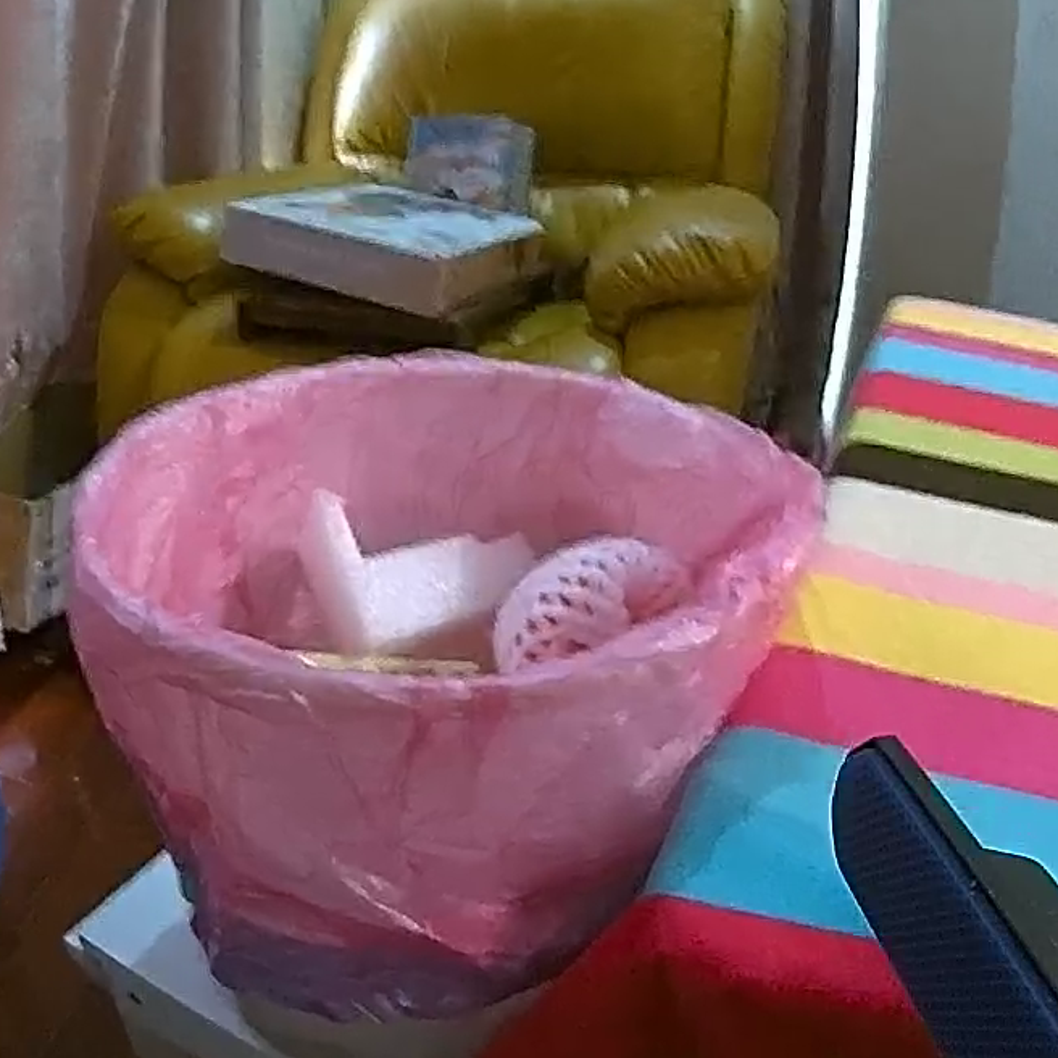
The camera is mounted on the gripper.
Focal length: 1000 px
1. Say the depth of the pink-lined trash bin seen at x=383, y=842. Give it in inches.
8.8 in.
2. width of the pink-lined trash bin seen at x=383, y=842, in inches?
6.8 in.
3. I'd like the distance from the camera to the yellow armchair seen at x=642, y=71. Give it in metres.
1.525 m.
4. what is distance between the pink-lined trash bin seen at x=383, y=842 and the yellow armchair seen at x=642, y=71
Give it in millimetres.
1551 mm.
